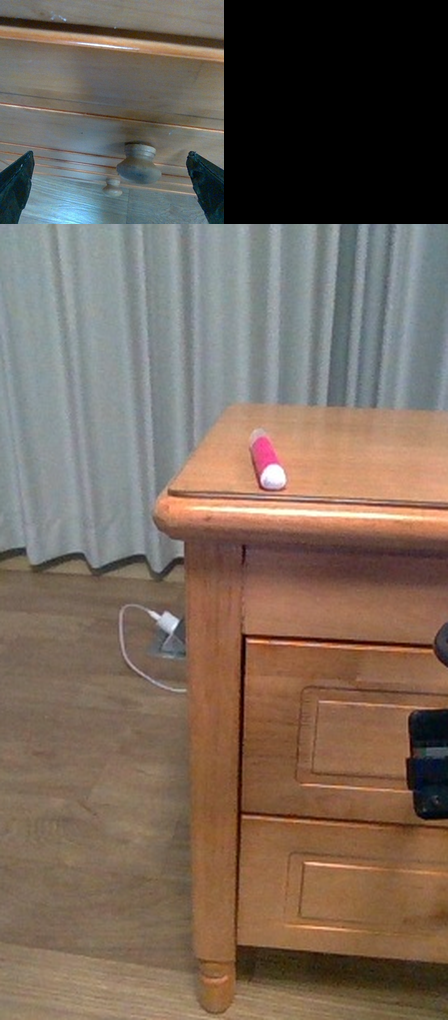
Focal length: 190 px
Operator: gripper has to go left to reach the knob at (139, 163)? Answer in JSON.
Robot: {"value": false}
